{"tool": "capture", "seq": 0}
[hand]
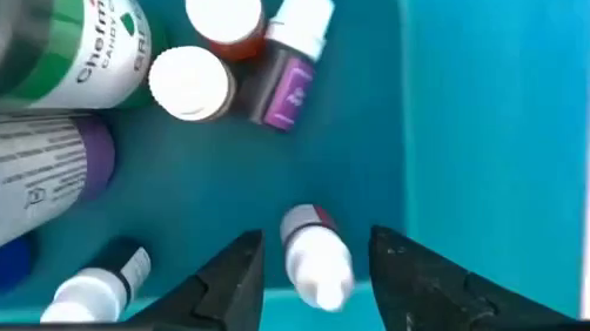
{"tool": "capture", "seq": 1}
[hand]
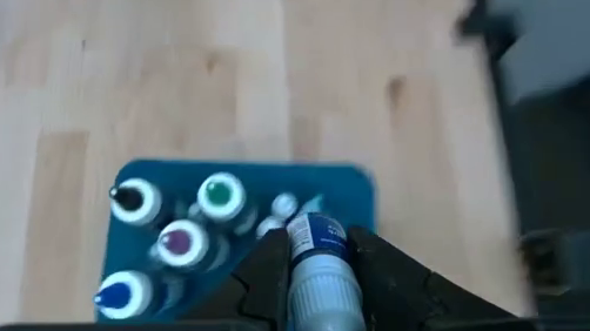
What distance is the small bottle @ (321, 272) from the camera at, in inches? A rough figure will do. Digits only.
3

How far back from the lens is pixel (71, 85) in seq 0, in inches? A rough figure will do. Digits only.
3

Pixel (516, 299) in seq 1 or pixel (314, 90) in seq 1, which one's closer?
pixel (516, 299) in seq 1

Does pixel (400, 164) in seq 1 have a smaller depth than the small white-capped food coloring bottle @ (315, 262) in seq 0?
No.

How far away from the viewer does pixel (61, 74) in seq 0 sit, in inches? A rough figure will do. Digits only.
3

